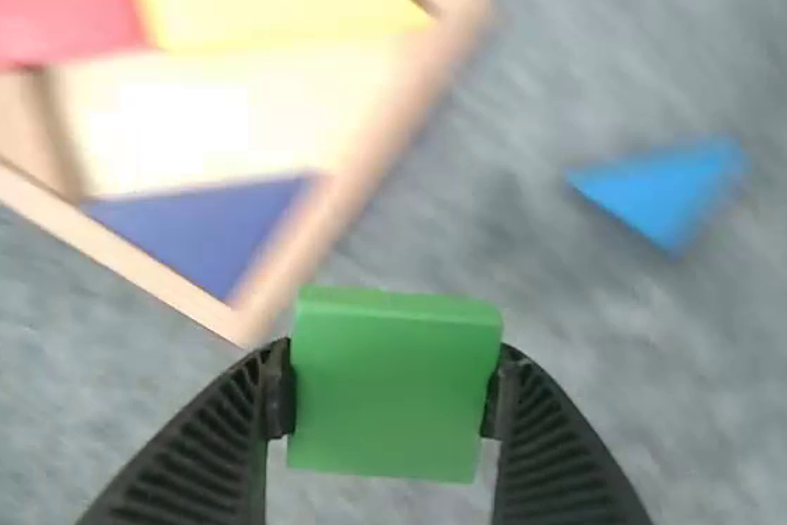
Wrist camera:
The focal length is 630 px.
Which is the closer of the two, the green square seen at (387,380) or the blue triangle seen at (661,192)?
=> the green square
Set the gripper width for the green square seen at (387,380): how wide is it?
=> Around 3.7 cm across.
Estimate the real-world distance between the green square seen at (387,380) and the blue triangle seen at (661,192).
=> Straight line: 10.9 cm.
